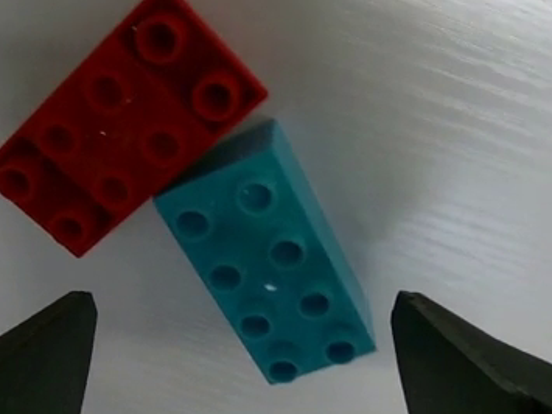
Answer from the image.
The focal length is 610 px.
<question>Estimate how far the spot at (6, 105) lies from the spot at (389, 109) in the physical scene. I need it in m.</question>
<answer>0.09</answer>
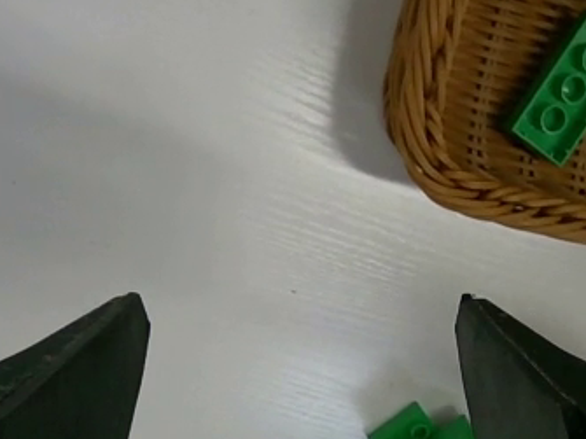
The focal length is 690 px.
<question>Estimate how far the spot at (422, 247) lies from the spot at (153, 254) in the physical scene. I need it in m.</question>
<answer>0.13</answer>
